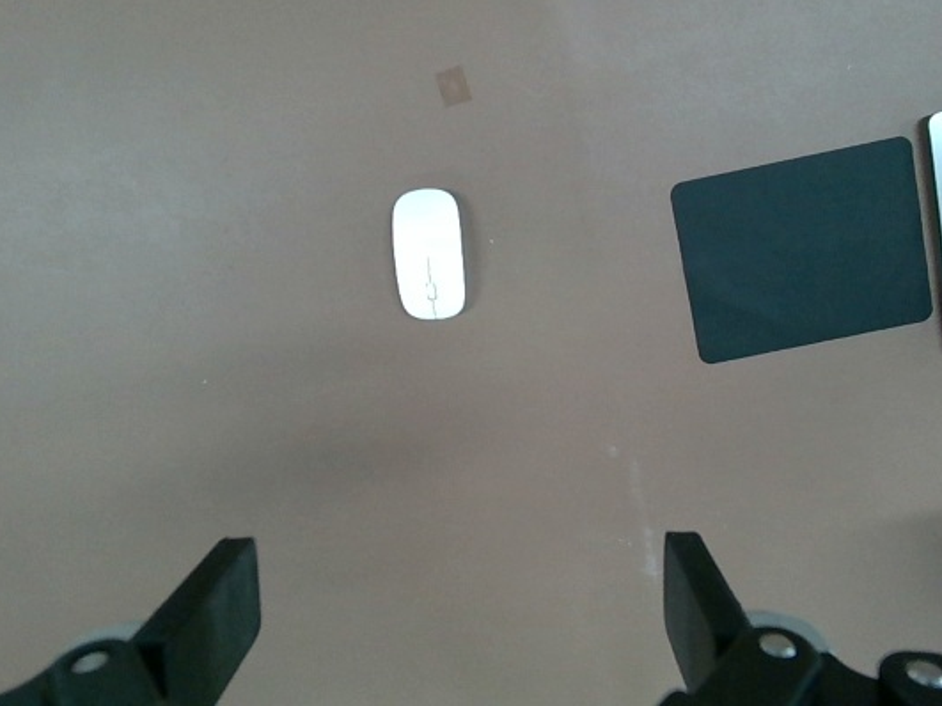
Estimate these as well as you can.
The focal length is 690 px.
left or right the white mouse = left
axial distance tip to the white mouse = 435mm
